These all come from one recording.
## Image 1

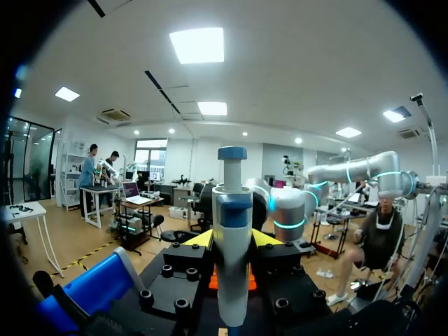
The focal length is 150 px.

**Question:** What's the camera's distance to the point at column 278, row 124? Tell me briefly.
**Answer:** About 3.72 m.

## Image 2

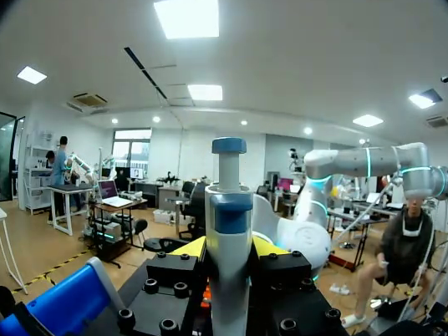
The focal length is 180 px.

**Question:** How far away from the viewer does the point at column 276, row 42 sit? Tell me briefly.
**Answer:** Depth: 1.57 m.

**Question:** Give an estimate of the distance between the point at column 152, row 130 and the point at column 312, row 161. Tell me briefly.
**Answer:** Somewhere around 5.60 m.

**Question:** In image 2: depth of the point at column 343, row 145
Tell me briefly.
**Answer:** Roughly 5.45 m from the viewpoint.

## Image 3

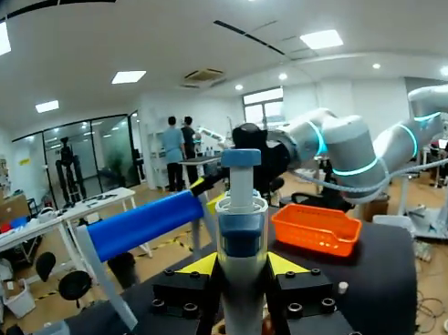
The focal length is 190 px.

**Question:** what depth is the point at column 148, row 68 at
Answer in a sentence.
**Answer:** It's 3.04 m away.

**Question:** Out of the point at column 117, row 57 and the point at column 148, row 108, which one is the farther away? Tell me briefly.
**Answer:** The point at column 148, row 108.

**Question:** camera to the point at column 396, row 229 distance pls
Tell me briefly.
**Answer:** Approximately 0.48 m.

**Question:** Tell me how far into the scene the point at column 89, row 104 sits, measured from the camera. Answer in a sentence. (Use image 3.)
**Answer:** Its depth is about 3.96 m.

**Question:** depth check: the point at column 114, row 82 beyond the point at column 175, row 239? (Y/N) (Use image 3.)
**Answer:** Y

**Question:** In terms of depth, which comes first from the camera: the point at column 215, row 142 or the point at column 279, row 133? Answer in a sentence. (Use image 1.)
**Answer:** That's the point at column 279, row 133.

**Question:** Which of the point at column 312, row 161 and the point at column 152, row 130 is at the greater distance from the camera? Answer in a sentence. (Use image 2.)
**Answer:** My answer is the point at column 152, row 130.

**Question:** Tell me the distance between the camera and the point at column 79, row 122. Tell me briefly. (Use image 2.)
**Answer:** Around 3.75 m.

